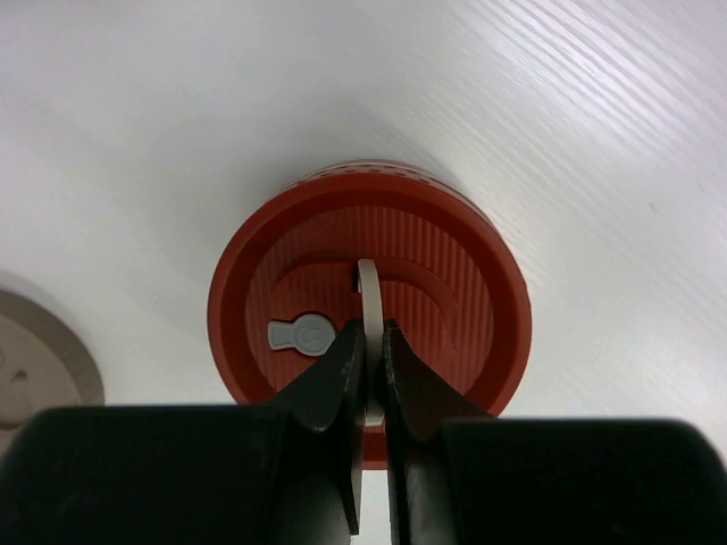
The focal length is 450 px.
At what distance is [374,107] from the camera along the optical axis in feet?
0.610

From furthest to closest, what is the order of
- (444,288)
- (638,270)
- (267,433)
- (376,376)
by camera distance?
(638,270) > (444,288) > (376,376) > (267,433)

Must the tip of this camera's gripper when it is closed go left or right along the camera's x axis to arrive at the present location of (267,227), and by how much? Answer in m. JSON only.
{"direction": "left", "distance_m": 0.034}

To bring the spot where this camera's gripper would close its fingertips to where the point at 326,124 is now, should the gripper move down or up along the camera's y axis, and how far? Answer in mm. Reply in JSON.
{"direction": "up", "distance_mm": 83}

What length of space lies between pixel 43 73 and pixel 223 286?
0.132 meters

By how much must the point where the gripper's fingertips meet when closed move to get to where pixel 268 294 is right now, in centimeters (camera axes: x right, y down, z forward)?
(-3.5, -1.2, 0.3)

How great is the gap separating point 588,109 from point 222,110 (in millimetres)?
154

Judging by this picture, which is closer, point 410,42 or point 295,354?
point 295,354

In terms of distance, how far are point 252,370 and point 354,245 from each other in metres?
0.059

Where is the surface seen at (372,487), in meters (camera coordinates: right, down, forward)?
(0.002, 0.126, 0.260)

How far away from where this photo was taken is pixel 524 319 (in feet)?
0.481

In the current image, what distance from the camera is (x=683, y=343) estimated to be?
21.9 cm

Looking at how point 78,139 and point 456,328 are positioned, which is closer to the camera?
point 456,328

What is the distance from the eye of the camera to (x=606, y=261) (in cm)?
20.6

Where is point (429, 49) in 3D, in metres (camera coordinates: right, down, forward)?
(0.024, -0.090, 0.177)

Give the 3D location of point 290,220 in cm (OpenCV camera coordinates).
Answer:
(-2.5, -1.7, 14.3)

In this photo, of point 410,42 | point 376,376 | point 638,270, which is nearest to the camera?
point 376,376

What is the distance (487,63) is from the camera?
7.02 inches

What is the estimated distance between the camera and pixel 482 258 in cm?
14.3

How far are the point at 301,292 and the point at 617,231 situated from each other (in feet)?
0.484

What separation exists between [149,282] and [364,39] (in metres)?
0.151

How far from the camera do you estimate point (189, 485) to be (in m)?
0.031

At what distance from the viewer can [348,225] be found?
14.2cm

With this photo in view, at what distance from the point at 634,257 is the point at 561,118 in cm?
7.4

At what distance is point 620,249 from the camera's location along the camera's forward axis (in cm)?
20.3

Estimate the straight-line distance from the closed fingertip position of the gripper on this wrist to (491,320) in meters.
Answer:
0.040

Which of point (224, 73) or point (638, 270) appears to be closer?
point (224, 73)
